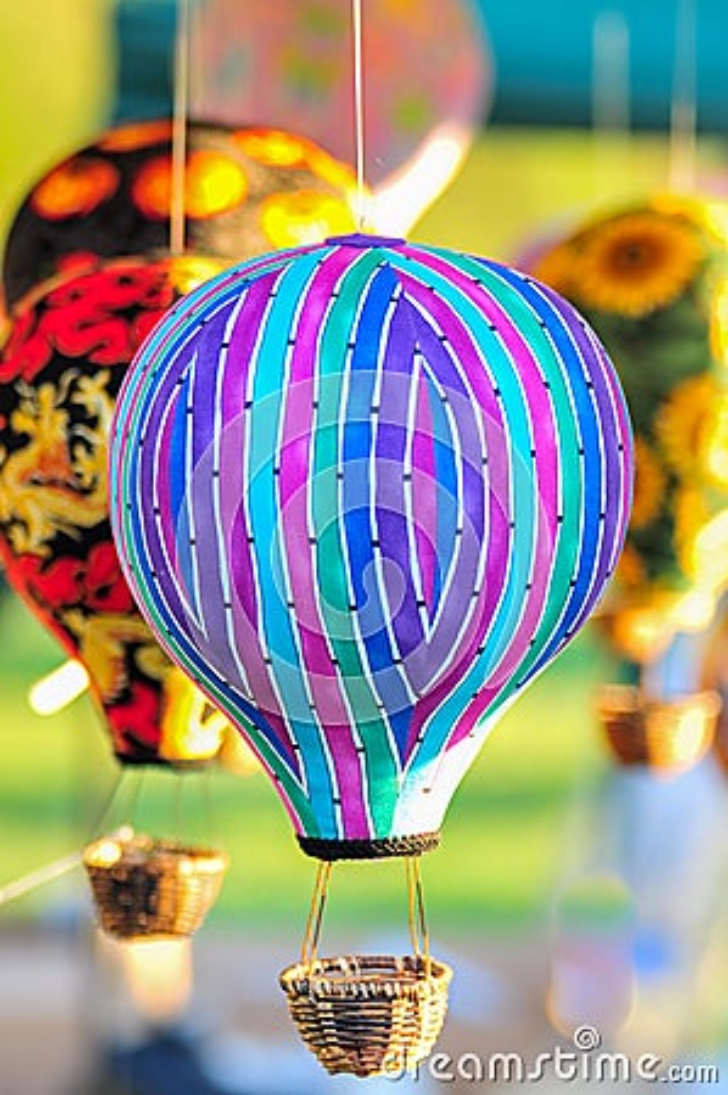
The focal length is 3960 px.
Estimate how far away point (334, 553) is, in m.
1.401
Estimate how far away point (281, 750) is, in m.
1.478
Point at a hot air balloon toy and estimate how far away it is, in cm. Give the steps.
Location: (366, 548)
Opposite edges: (359, 1074), (373, 242)
Span in the image = sqrt((373 - 359)**2 + (1074 - 242)**2) = 832 px
Actual span ~ 29.9 cm
Depth = focal length * actual span / span in the image = 3960 * 29.9 / 832 = 142.3 cm
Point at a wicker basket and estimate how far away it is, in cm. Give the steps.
Location: (368, 1011)
Opposite edges: (288, 1006), (444, 1013)
Span in the image = sqrt((444 - 288)**2 + (1013 - 1006)**2) = 156 px
Actual span ~ 5.8 cm
Depth = focal length * actual span / span in the image = 3960 * 5.8 / 156 = 147.2 cm
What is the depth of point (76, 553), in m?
1.619
